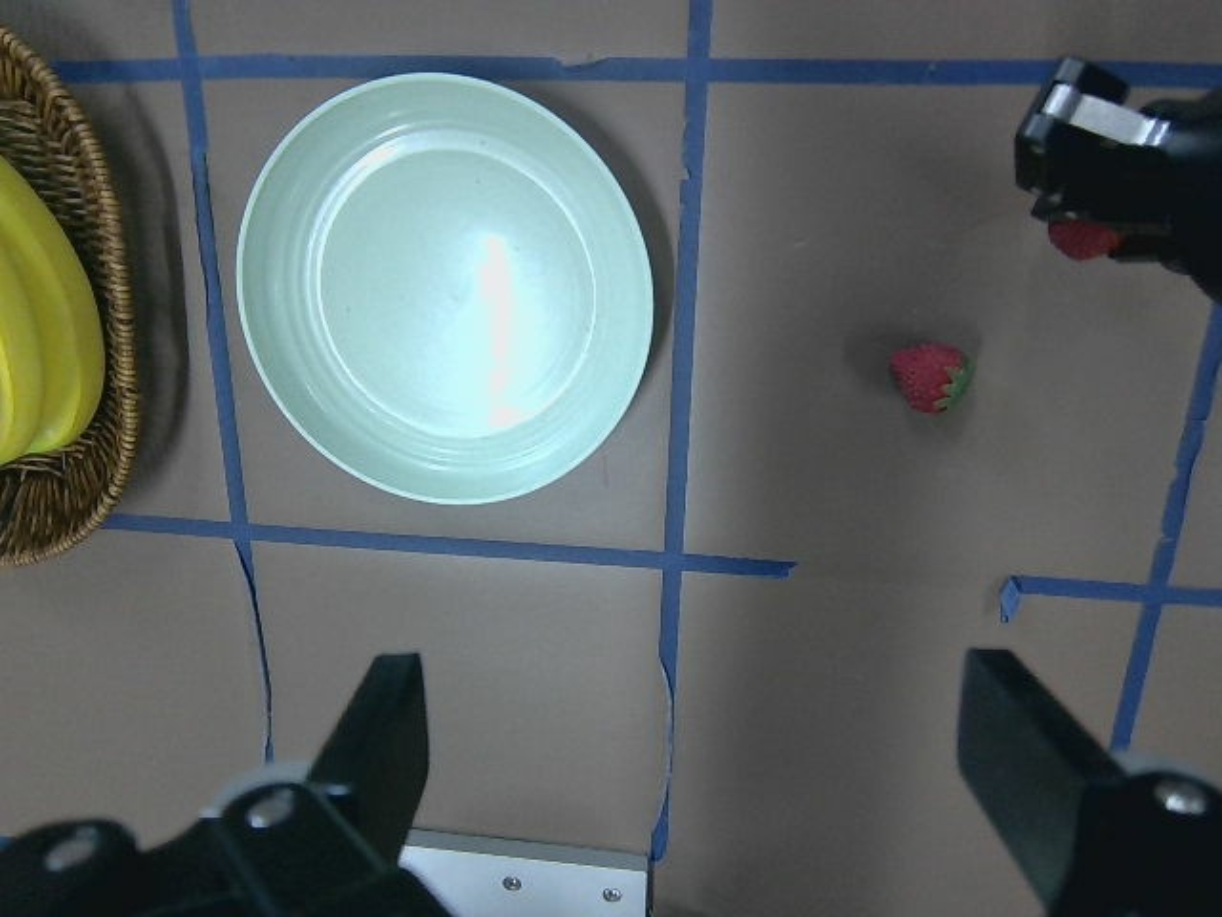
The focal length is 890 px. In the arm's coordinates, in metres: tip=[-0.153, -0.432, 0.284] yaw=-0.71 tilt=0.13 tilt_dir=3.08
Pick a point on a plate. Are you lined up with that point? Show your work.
Plate: pixel (447, 291)
Going straight down, the gripper lands at: (722, 369)
Offset right in the image ≈ -0.130 m
Offset up in the image ≈ 0.040 m
Image right, in the arm's axes = (cos(yaw), sin(yaw)) = (cos(-0.71), sin(-0.71)) = (0.758, -0.652)
Image up, in the arm's axes = (-sin(yaw), cos(yaw)) = (0.652, 0.758)
Move = offset right × image right + offset up × image up = -0.130 × (0.758, -0.652) + 0.040 × (0.652, 0.758) = (-0.072, 0.115) m
New position = tip + move = (-0.153, -0.432) + (-0.072, 0.115) = (-0.225, -0.317) m
Length of the move = √((-0.072)² + 0.115²) = 0.136 m
Lined up (within 0.02 m)? 0.136 ≥ 0.02, so no
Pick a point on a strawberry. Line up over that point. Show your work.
Strawberry: pixel (930, 373)
Going straight down, the gripper lands at: (722, 369)
Offset right in the image ≈ 0.091 m
Offset up in the image ≈ 0.003 m
Image right, in the arm's axes = (cos(yaw), sin(yaw)) = (cos(-0.71), sin(-0.71)) = (0.758, -0.652)
Image up, in the arm's axes = (-sin(yaw), cos(yaw)) = (0.652, 0.758)
Move = offset right × image right + offset up × image up = 0.091 × (0.758, -0.652) + 0.003 × (0.652, 0.758) = (0.071, -0.057) m
New position = tip + move = (-0.153, -0.432) + (0.071, -0.057) = (-0.082, -0.489) m
Length of the move = √(0.071² + (-0.057)²) = 0.091 m
Already lined up (within 0.02 m)? 0.091 ≥ 0.02, so no
